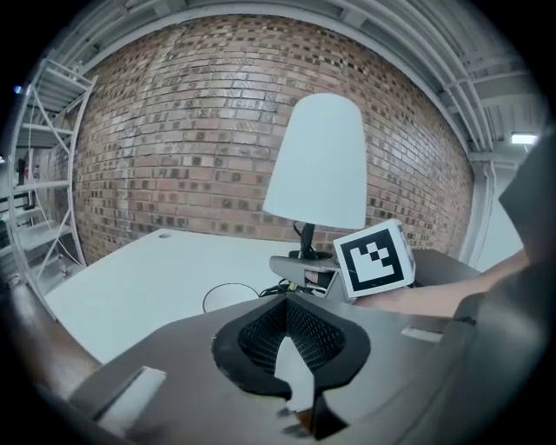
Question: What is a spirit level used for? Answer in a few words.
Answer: Checking that surfaces are level

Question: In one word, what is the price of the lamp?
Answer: Unknown

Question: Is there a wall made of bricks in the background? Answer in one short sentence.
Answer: Yes, there is a brick wall in the background.

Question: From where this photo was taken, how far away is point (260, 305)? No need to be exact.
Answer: The depth is 9cm.

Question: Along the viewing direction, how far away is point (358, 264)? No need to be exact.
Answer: The camera is 11cm from point (358, 264).

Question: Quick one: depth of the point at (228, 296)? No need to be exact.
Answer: Around 18cm.

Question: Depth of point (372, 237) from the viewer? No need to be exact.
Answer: 11cm or so.

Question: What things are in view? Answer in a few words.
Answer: Lamp, white table, patterned marker, metal shelving, brick wall, gripper, person's arm

